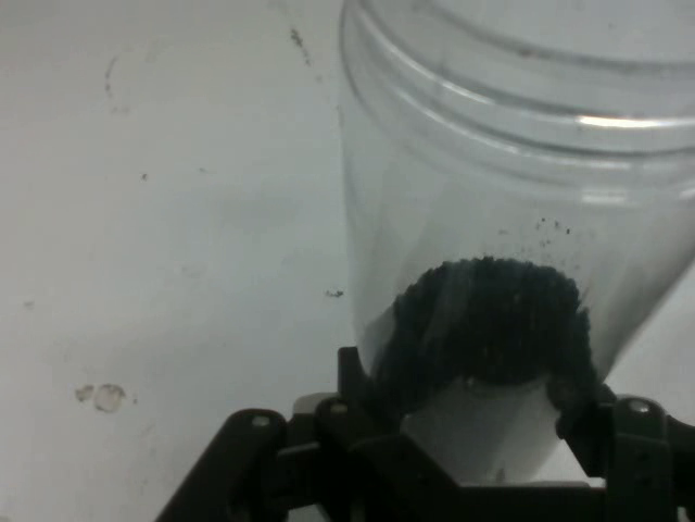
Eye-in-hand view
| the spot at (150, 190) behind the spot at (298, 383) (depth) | 71 mm |
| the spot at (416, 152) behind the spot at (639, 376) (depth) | 75 mm |
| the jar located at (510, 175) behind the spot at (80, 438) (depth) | 63 mm |
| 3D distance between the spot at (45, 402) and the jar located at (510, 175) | 231 mm |
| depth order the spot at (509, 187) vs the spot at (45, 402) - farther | The spot at (509, 187) |
